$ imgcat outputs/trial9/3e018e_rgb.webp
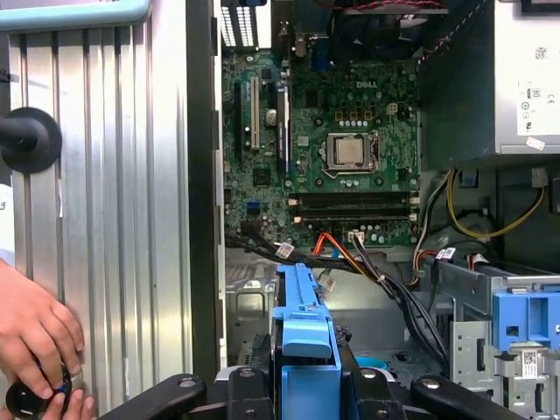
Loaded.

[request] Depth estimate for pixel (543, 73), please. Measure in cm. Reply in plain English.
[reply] 29.1 centimetres from the camera.
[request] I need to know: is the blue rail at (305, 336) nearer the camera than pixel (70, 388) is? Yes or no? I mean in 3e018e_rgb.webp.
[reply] yes
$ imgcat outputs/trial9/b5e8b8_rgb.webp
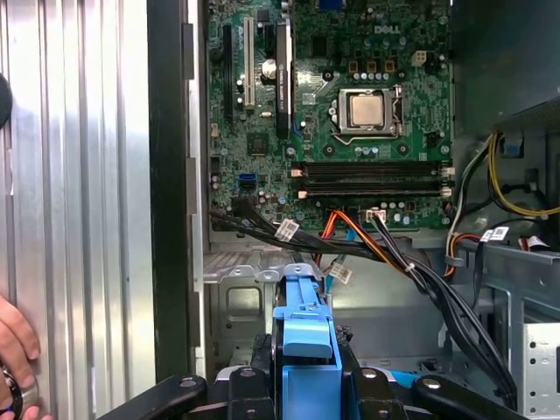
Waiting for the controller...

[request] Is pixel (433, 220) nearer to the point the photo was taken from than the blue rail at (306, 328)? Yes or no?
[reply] no
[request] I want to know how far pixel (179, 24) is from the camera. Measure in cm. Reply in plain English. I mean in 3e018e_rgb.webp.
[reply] Approximately 43.8 centimetres.
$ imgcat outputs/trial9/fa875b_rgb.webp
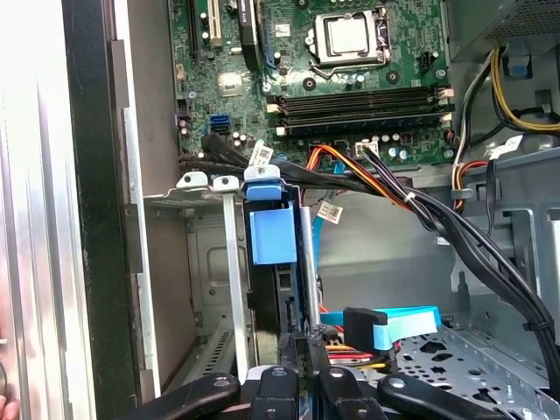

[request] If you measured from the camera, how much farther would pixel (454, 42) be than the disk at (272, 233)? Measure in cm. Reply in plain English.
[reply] Depth difference is 14.2 centimetres.
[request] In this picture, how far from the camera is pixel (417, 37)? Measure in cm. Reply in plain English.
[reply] I'd say 31.0 centimetres.
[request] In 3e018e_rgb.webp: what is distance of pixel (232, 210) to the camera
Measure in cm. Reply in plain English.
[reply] The depth is 42.4 centimetres.
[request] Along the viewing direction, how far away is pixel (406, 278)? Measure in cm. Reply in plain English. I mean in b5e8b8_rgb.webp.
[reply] Approximately 37.1 centimetres.
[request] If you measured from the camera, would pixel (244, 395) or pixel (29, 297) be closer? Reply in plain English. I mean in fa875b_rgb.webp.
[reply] The nearer one is pixel (244, 395).
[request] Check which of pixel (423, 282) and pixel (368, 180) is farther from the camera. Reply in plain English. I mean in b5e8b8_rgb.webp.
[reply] Pixel (368, 180), it's more distant.
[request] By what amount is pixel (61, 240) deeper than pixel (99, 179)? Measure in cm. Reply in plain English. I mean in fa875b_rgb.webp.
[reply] Estimated 17.5 centimetres.
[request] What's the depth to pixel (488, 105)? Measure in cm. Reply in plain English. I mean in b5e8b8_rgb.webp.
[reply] That's 30.3 centimetres.
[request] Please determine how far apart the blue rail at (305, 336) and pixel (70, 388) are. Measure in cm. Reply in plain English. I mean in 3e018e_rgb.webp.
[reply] The distance is about 43.9 centimetres.
